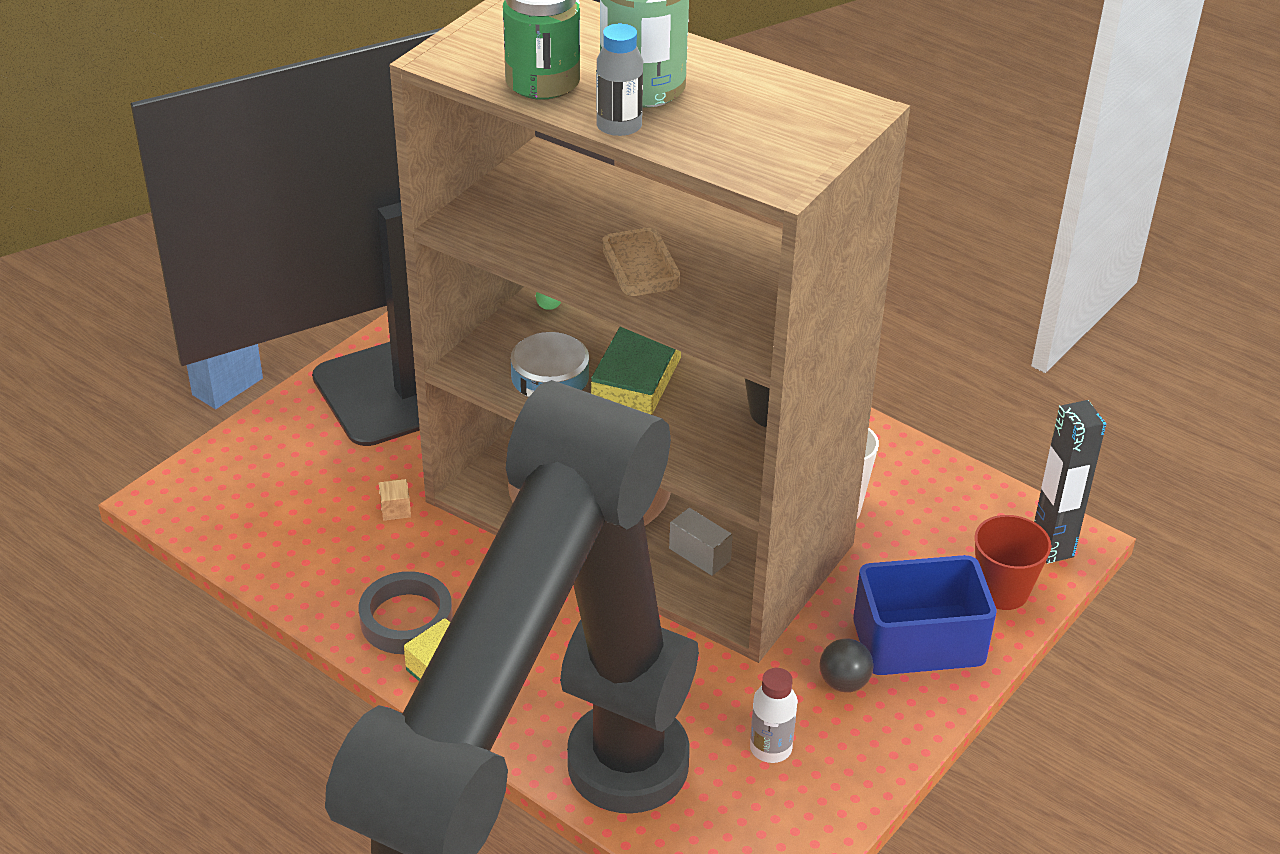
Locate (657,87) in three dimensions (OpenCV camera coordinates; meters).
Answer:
(0.016, -0.315, 1.726)

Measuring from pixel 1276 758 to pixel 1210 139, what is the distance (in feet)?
6.160

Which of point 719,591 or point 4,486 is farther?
point 4,486

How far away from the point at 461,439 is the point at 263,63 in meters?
2.127

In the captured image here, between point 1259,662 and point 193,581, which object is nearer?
point 193,581

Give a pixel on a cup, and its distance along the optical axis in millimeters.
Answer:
(1011, 557), 2091 millimeters

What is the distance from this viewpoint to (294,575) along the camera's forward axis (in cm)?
208.7

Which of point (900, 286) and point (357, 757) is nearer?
point (357, 757)

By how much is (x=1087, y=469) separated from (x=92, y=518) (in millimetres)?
2008

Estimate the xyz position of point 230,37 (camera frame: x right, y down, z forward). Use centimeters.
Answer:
(-87.2, -83.0, 396.2)

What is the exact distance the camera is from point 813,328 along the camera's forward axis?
175.6cm

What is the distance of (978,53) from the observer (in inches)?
184.52

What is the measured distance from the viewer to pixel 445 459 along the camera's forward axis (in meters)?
2.155

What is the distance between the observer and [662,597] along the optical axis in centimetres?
205.2

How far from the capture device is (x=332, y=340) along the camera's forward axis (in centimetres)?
377.9

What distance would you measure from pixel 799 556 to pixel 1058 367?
1.910 meters

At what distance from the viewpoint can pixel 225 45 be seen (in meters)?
3.967

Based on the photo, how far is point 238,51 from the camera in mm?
3992

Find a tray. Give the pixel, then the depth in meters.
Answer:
(640,261), 1.877 meters
